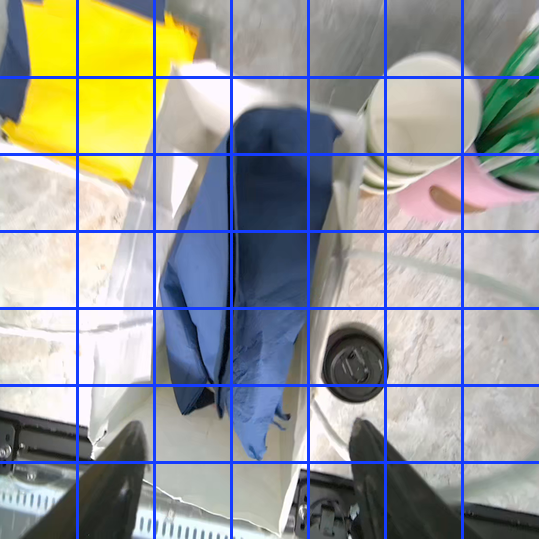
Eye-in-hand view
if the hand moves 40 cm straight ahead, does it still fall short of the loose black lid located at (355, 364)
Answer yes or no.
No
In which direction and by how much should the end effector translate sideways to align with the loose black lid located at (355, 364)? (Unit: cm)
Right by 14.2 cm
